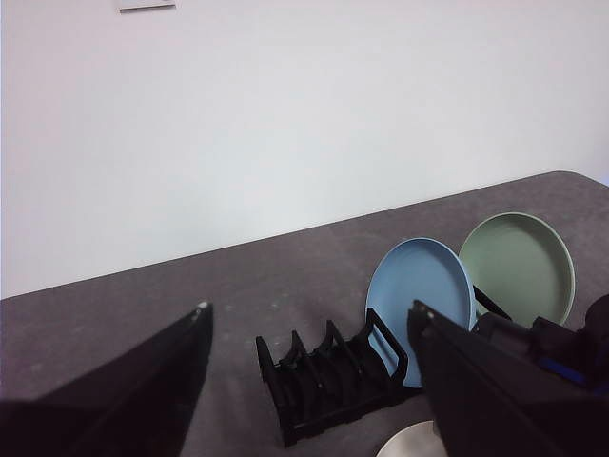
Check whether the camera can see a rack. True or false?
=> true
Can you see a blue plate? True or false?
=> true
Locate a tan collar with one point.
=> can't see any tan collar
